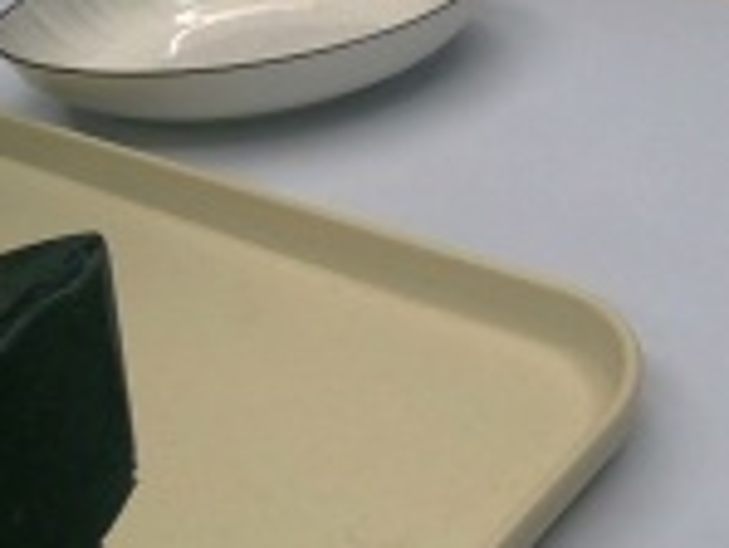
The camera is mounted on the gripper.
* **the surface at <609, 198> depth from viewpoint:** 0.282 m
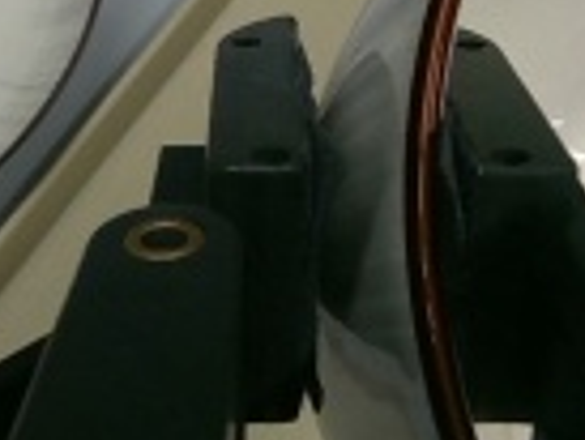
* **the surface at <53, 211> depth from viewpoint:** 0.239 m
